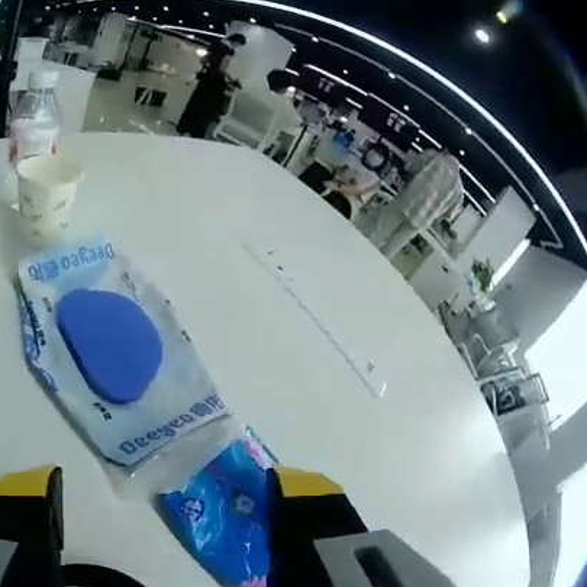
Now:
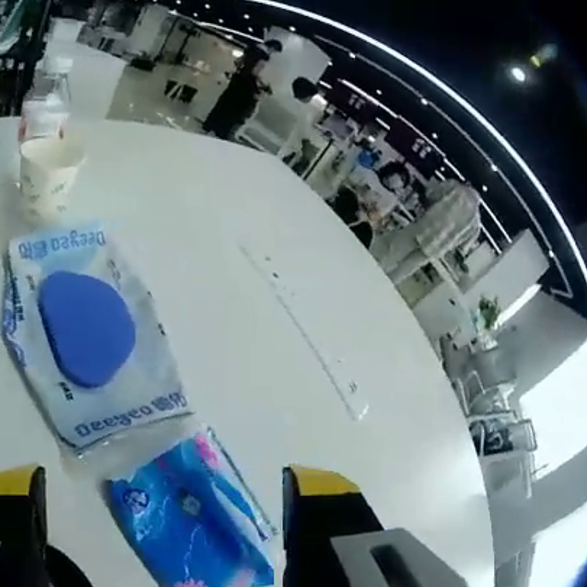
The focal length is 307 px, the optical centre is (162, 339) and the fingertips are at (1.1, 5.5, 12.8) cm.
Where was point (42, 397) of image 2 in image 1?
[80, 421]
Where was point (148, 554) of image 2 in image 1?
[210, 560]
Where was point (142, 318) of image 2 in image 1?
[165, 327]
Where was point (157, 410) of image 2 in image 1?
[197, 417]
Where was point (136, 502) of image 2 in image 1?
[192, 510]
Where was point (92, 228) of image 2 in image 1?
[98, 242]
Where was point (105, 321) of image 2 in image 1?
[128, 334]
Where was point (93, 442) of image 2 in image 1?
[142, 459]
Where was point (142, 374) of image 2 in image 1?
[175, 382]
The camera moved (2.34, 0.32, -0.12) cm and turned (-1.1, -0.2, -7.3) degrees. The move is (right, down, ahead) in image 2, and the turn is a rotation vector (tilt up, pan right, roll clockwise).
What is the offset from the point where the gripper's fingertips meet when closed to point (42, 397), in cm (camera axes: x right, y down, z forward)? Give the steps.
In image 1: (80, 421)
Lens distortion: too large to triangulate
Depth by eye ≈ 20.7 cm
Right of the camera ≈ -8.6 cm
Down from the camera ≈ 4.2 cm
From the fingertips = (right, down, depth) - fingertips = (-8.6, 4.2, 20.7) - (1.1, 5.5, 12.8) = (-9.7, -1.3, 7.9) cm
Is that point where the fingertips would close? no
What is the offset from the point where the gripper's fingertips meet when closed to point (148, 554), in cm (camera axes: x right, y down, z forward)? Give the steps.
In image 1: (210, 560)
Lens distortion: too large to triangulate
Depth by eye ≈ 17.4 cm
Right of the camera ≈ -1.0 cm
Down from the camera ≈ 14.9 cm
From the fingertips = (right, down, depth) - fingertips = (-1.0, 14.9, 17.4) - (1.1, 5.5, 12.8) = (-2.1, 9.4, 4.6) cm
Is that point where the fingertips would close? no
